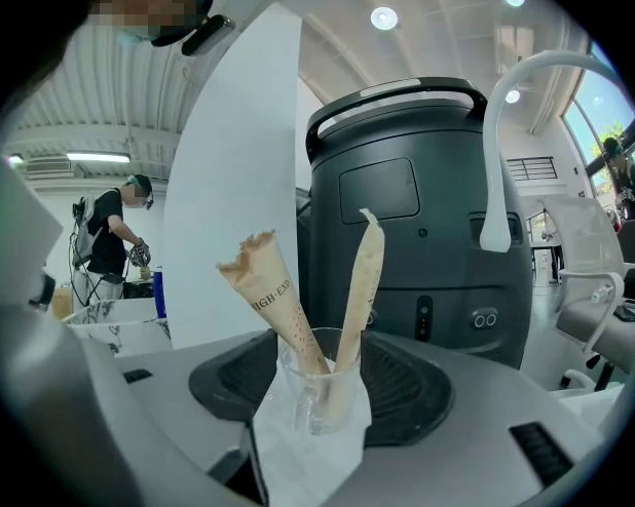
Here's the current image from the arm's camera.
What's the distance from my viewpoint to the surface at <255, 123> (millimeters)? Approx. 265 mm.
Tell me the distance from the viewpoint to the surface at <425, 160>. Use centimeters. Approx. 24.3 cm.
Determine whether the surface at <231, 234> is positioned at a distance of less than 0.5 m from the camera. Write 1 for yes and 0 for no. 1
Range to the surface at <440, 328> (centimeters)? Approx. 22.2 cm.
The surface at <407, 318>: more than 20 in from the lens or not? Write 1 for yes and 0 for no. 0
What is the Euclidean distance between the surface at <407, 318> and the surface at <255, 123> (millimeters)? Approx. 502 mm.
